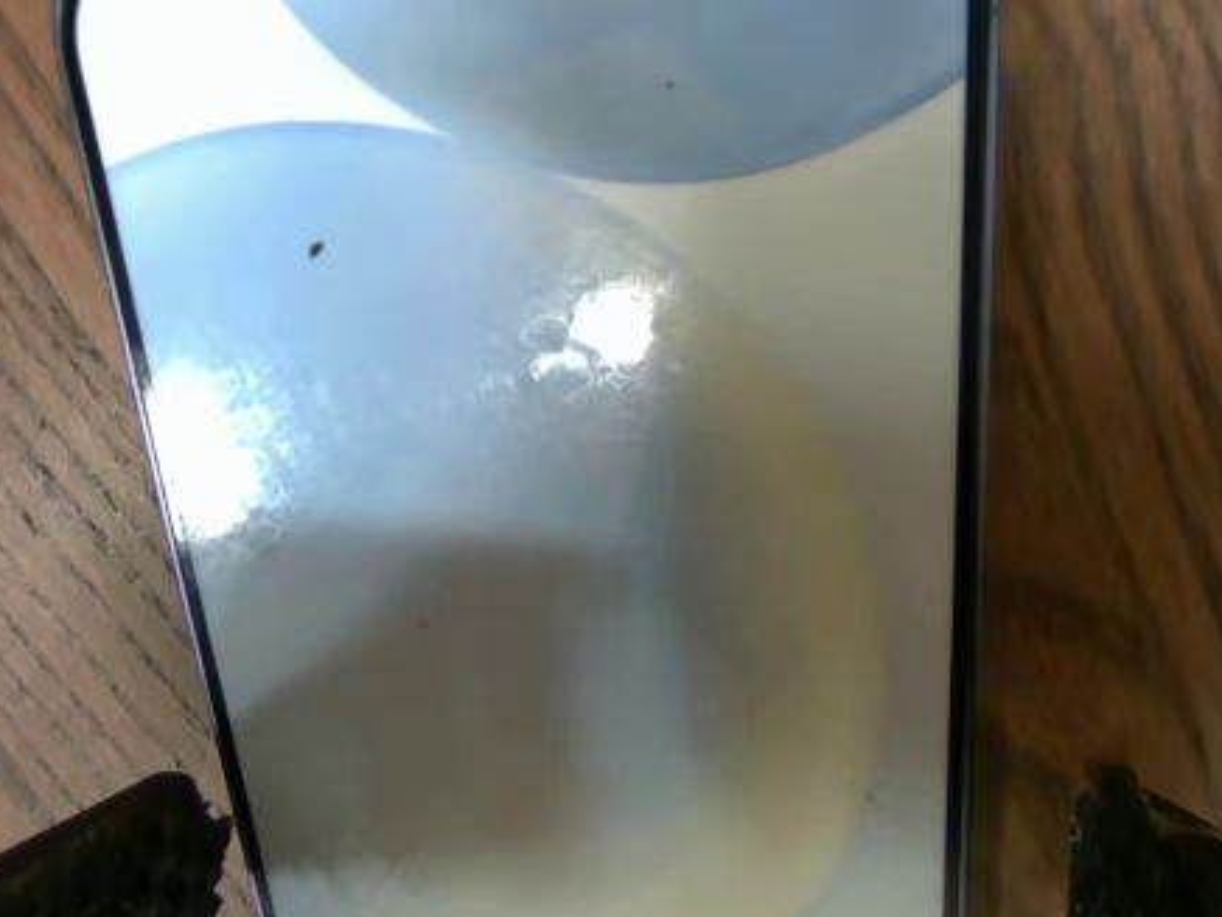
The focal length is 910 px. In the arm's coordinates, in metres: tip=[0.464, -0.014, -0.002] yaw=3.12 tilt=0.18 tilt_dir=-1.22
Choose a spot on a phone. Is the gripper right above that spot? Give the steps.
Phone: at (550, 248)
Where the gripper would land: (647, 828)
Offset right in the picture ≈ -0.008 m
Offset up in the picture ≈ 0.059 m
Picture right, in the arm's axes = (cos(yaw), sin(yaw)) = (cos(3.12), sin(3.12)) = (-1.000, 0.022)
Picture up, in the arm's axes = (-sin(yaw), cos(yaw)) = (-0.022, -1.000)
Move = offset right × picture right + offset up × picture up = -0.008 × (-1.000, 0.022) + 0.059 × (-0.022, -1.000) = (0.007, -0.059) m
Target = tip + move = (0.464, -0.014) + (0.007, -0.059) = (0.471, -0.073) m
Distance to move = √(0.007² + (-0.059)²) = 0.059 m
Lined up (within 0.02 m)? 0.059 ≥ 0.02, so no
